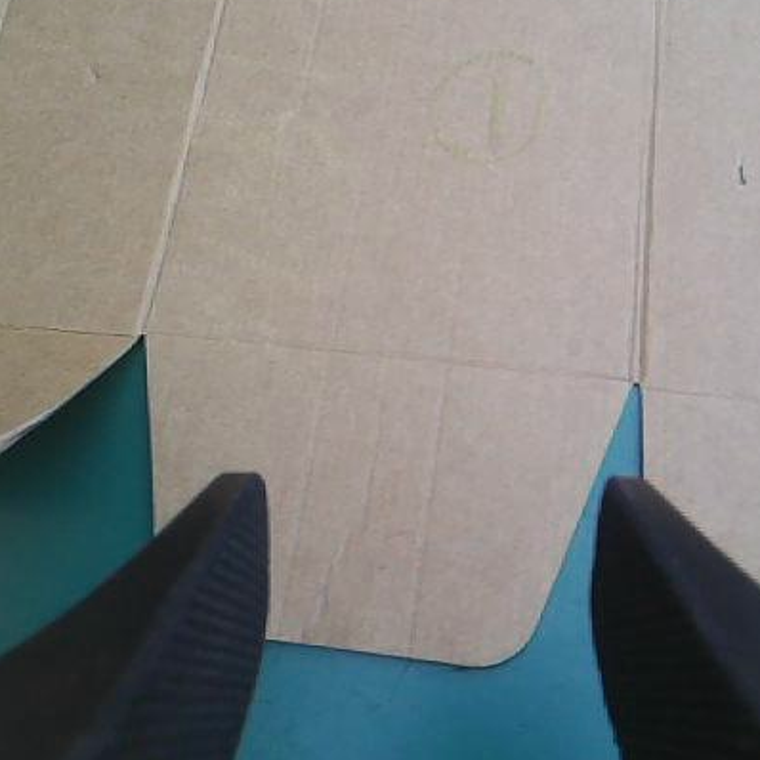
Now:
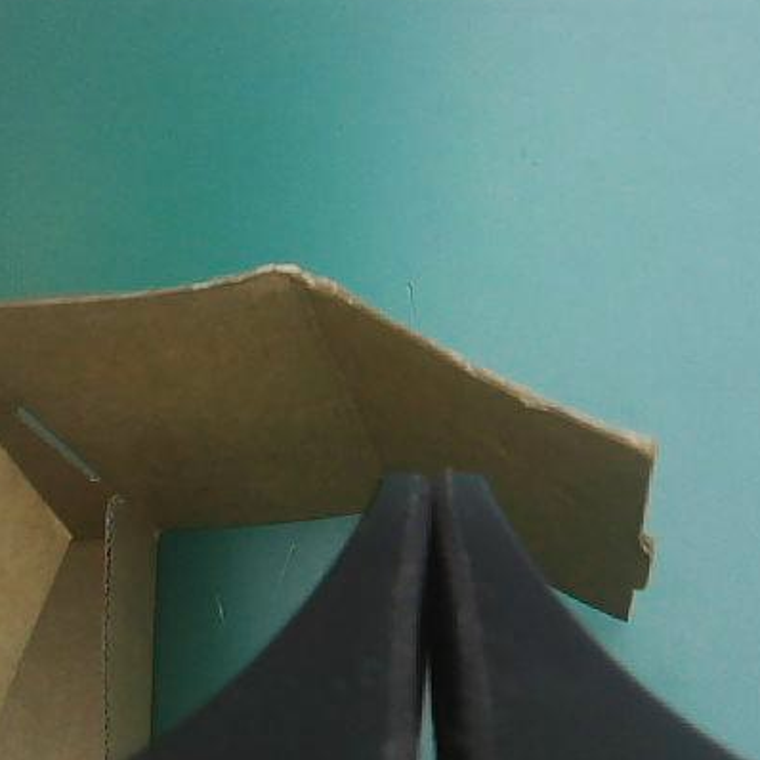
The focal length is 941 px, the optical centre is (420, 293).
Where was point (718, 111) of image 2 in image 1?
out of view
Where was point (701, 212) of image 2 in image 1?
out of view
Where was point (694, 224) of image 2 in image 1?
out of view
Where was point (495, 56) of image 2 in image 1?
out of view
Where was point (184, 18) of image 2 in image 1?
out of view
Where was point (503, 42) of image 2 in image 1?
out of view
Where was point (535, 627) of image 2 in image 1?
on the gripper
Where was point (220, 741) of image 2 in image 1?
on the gripper
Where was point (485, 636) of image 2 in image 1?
on the gripper
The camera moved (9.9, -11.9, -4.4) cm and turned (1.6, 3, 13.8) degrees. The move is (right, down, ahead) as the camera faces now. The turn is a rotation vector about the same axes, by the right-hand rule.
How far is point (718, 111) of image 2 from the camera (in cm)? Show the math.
Same point in image 1: out of view, so can't triangulate
Estimated depth ≈ 46.2 cm
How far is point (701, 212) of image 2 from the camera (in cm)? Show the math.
Same point in image 1: out of view, so can't triangulate
Estimated depth ≈ 44.0 cm
